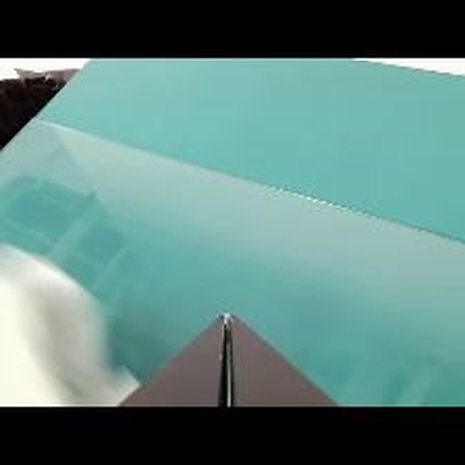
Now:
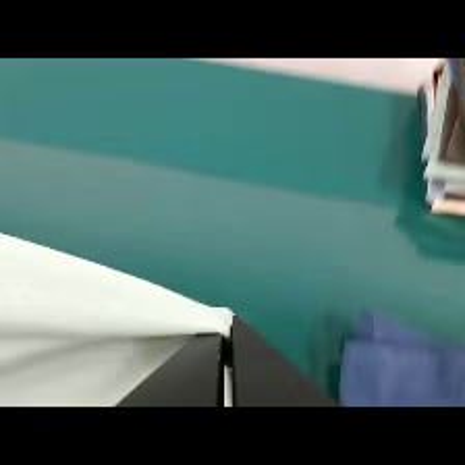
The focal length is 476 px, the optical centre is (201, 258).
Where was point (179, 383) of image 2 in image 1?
on the gripper
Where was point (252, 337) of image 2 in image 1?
on the gripper
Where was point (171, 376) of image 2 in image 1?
on the gripper
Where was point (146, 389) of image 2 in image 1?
on the gripper
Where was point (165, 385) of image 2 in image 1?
on the gripper
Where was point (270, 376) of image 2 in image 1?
on the gripper
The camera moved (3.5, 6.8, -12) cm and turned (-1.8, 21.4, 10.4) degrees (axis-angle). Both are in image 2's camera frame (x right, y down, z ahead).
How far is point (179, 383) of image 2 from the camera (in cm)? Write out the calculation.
In image 1: it moves with the camera, so can't triangulate
Depth ≈ 11.5 cm
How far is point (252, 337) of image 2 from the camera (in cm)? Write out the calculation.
In image 1: it moves with the camera, so can't triangulate
Depth ≈ 15.1 cm
